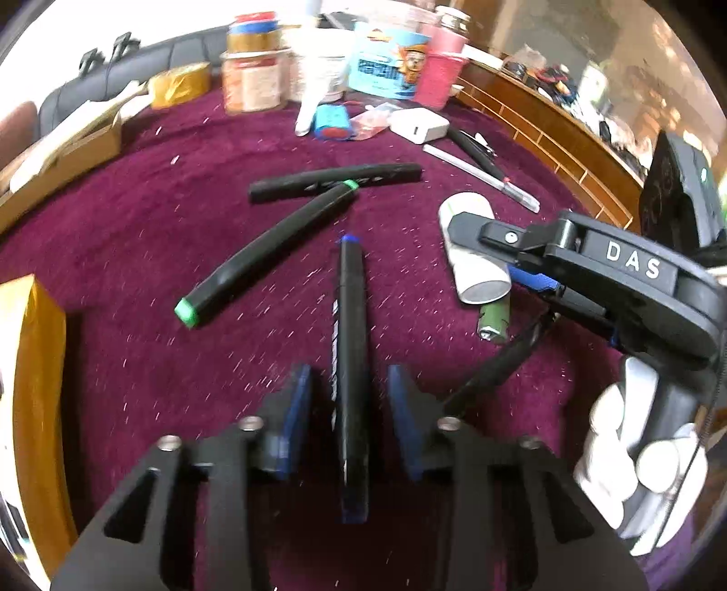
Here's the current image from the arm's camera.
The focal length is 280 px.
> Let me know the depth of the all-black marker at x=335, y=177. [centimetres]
~18.9 centimetres
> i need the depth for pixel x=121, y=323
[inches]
~4.7 inches
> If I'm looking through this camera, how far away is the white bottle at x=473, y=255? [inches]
~5.2 inches
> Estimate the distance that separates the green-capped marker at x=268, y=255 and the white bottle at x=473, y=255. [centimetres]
~10.8 centimetres
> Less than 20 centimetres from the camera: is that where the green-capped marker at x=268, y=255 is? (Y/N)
Y
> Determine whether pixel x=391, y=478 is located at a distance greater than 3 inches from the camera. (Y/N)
Y
